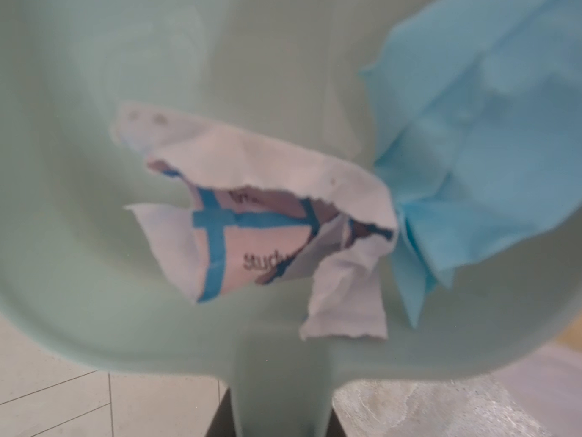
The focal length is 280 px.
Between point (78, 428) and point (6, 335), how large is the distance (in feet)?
0.367

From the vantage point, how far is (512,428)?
306 mm

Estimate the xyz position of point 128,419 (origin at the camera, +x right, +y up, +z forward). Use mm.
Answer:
(-178, -205, 293)

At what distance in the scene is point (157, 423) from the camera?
1.047 feet

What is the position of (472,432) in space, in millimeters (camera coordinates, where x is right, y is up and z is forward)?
(203, -226, 331)

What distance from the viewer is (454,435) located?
0.342 meters

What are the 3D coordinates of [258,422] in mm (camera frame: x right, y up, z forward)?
(-8, -46, 67)

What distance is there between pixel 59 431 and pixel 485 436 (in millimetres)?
435

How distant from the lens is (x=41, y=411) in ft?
0.759

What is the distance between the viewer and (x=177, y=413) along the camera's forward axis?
33.8cm

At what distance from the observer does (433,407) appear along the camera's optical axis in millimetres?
356

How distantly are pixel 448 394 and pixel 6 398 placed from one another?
441 mm

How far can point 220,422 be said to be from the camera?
6.3 cm

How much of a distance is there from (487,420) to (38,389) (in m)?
0.448

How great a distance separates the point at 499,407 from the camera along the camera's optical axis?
31.3cm

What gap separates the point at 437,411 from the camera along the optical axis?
0.354 m
